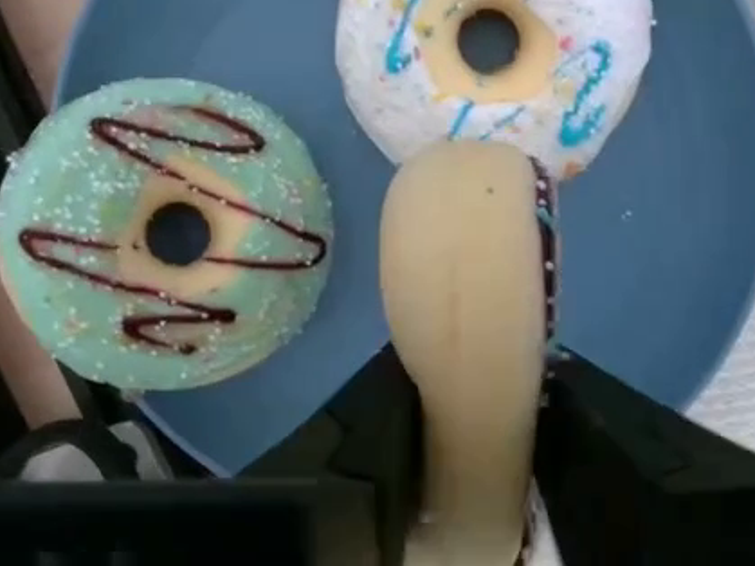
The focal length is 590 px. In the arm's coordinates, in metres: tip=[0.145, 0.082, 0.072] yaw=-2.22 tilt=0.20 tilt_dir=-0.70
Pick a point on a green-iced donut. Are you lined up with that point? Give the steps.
Green-iced donut: pixel (154, 321)
Going straight down, the gripper lands at: (462, 349)
Gap right in the image ≈ -0.075 m
Gap up in the image ≈ -0.005 m (as if seen from straight overhead; perspective puts the point's pixel above the landing spot)
Image right, in the arm's axes = (cos(yaw), sin(yaw)) = (cos(-2.22), sin(-2.22)) = (-0.605, -0.797)
Image up, in the arm's axes = (-sin(yaw), cos(yaw)) = (0.797, -0.605)
Move = gap right · image right + gap up · image up = -0.075 · (-0.605, -0.797) + (-0.005) · (0.797, -0.605) = (0.041, 0.063) m
New position = tip + move = (0.145, 0.082) + (0.041, 0.063) = (0.186, 0.145) m
Distance to move = √(0.041² + 0.063²) = 0.075 m
Lined up (within 0.02 m)? 0.075 ≥ 0.02, so no
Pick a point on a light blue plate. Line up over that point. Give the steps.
Light blue plate: pixel (213, 4)
Going straight down, the gripper lands at: (462, 349)
Gap right in the image ≈ -0.063 m
Gap up in the image ≈ 0.079 m
Image right, in the arm's axes = (cos(yaw), sin(yaw)) = (cos(-2.22), sin(-2.22)) = (-0.605, -0.797)
Image up, in the arm's axes = (-sin(yaw), cos(yaw)) = (0.797, -0.605)
Move = gap right · image right + gap up · image up = -0.063 · (-0.605, -0.797) + 0.079 · (0.797, -0.605) = (0.101, 0.002) m
New position = tip + move = (0.145, 0.082) + (0.101, 0.002) = (0.246, 0.084) m
Distance to move = √(0.101² + 0.002²) = 0.101 m
Lined up before moving (within 0.02 m)? 0.101 ≥ 0.02, so no
